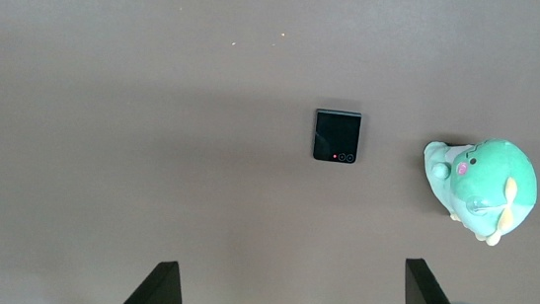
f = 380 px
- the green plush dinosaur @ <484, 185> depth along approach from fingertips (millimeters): 288
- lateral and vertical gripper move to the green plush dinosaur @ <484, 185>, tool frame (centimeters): 21.3 right, 4.3 down
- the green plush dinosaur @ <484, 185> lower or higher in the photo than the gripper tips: higher
